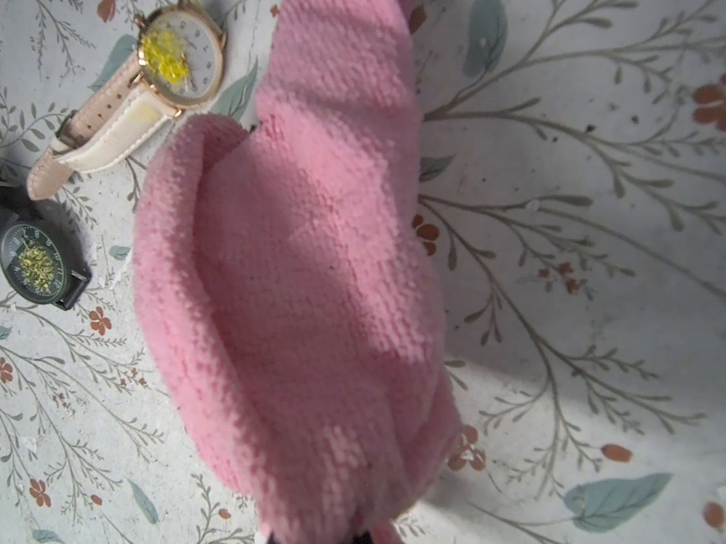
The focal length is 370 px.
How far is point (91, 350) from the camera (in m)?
0.199
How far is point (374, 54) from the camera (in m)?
0.105
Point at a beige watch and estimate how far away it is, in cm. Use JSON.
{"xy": [169, 77], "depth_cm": 14.1}
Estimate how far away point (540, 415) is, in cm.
13.2
